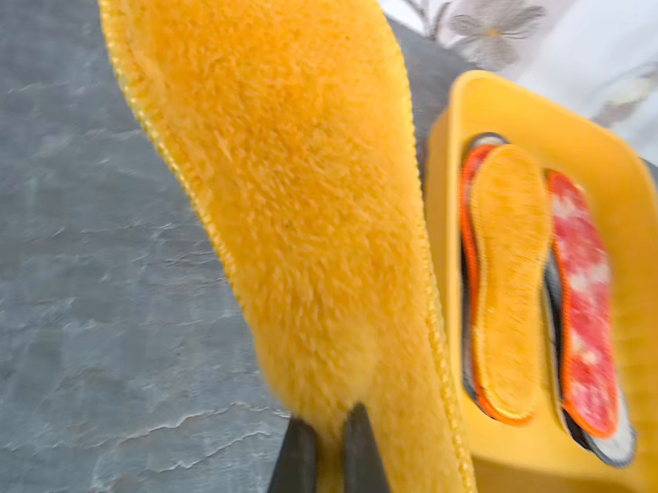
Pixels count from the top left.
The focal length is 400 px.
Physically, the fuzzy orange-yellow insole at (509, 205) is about 22.7 centimetres in length.
